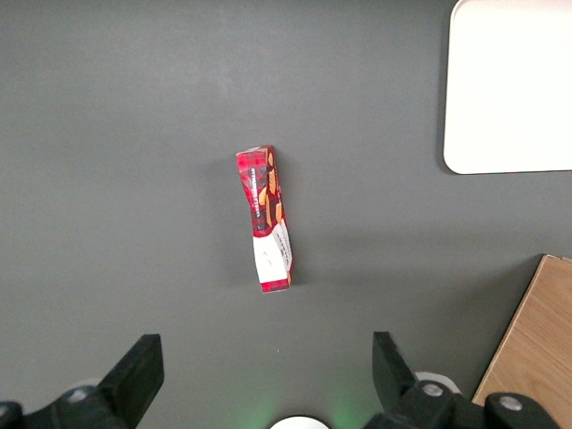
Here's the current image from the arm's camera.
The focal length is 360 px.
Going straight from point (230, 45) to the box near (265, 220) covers 0.280 meters.
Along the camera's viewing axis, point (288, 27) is 0.555 meters out.
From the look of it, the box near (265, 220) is 0.527 meters from the camera.
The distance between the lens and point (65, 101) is 0.594 meters.
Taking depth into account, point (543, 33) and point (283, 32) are 0.389 meters apart.
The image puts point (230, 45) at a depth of 0.565 meters.
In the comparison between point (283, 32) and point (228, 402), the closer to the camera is point (283, 32).
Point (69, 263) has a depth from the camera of 0.658 meters.
